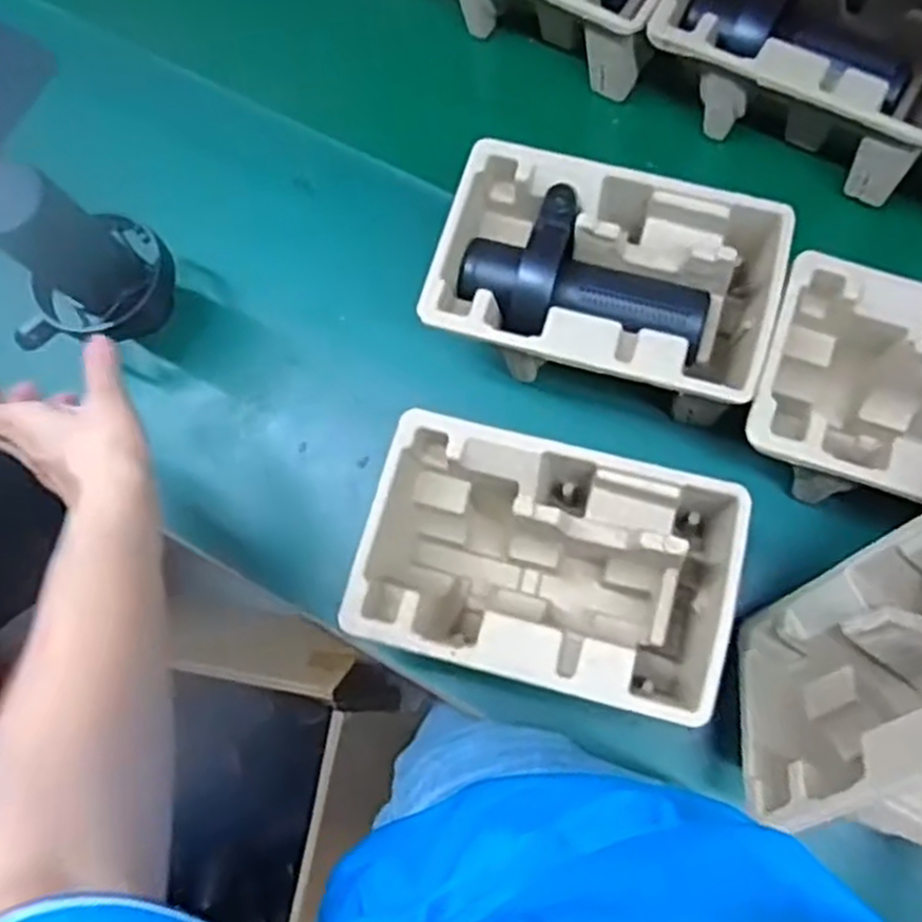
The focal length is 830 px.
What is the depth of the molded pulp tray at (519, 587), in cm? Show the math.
Opposite edges: (365, 522), (735, 615)
Real size ≈ 25.6 cm
Apparent size = √((735 - 365)² + (615 - 522)²) = 382 px
Distance = focal length × real size / apparent size = 830 × 25.6 / 382 = 55.6 cm
